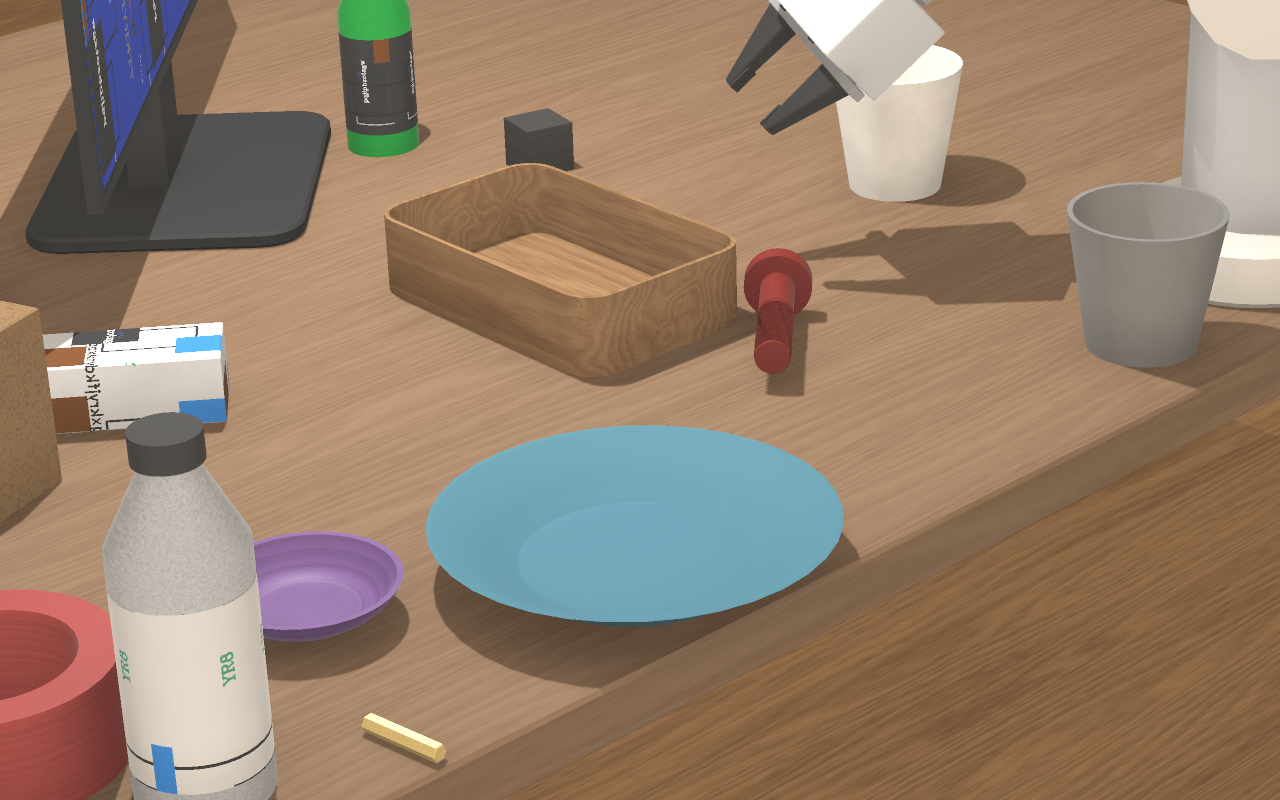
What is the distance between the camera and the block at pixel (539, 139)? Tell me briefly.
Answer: The block at pixel (539, 139) has a depth from the camera of 1.75 metres.
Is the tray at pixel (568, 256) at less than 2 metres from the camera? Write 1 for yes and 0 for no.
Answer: 1
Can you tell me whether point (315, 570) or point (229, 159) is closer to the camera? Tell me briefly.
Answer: Out of point (315, 570) and point (229, 159), closest to the camera is point (315, 570).
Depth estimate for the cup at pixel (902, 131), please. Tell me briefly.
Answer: The camera sees the cup at pixel (902, 131) at a depth of 1.68 metres.
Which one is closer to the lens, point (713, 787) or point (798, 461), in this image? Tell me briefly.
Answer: Comparing point (713, 787) with point (798, 461), the nearer to the camera is point (798, 461).
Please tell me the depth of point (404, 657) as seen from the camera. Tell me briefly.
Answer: The camera sees point (404, 657) at a depth of 1.23 metres.
